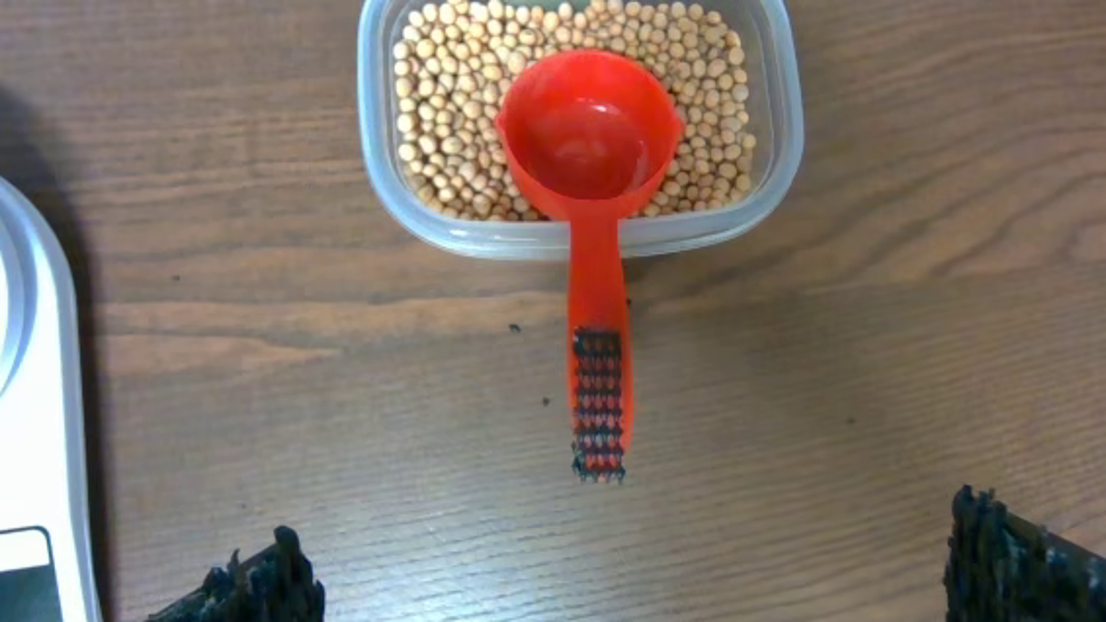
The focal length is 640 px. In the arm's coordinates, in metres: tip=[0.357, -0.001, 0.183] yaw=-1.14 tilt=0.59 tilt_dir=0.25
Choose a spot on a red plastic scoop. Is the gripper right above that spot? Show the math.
Red plastic scoop: pixel (589, 126)
Where the gripper would land: (560, 491)
Offset right in the image ≈ 0.005 m
Offset up in the image ≈ 0.140 m
Image right, in the arm's axes = (cos(yaw), sin(yaw)) = (cos(-1.14), sin(-1.14)) = (0.418, -0.909)
Image up, in the arm's axes = (-sin(yaw), cos(yaw)) = (0.909, 0.418)
Move = offset right * image right + offset up * image up = 0.005 * (0.418, -0.909) + 0.140 * (0.909, 0.418) = (0.129, 0.054) m
Goal = tip + move = (0.357, -0.001) + (0.129, 0.054) = (0.486, 0.053) m
Distance to move = sqrt(0.129^2 + 0.054^2) = 0.140 m
Lined up (within 0.02 m)? 0.140 >= 0.02, so no
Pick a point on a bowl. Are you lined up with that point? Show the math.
Bowl: pixel (684, 231)
Where the gripper would land: (560, 491)
Offset right in the image ≈ 0.038 m
Offset up in the image ≈ 0.096 m
Image right, in the arm's axes = (cos(yaw), sin(yaw)) = (cos(-1.14), sin(-1.14)) = (0.418, -0.909)
Image up, in the arm's axes = (-sin(yaw), cos(yaw)) = (0.909, 0.418)
Move = offset right * image right + offset up * image up = 0.038 * (0.418, -0.909) + 0.096 * (0.909, 0.418) = (0.103, 0.006) m
Goal = tip + move = (0.357, -0.001) + (0.103, 0.006) = (0.460, 0.005) m
Distance to move = sqrt(0.103^2 + 0.006^2) = 0.103 m
Lined up (within 0.02 m)? 0.103 >= 0.02, so no
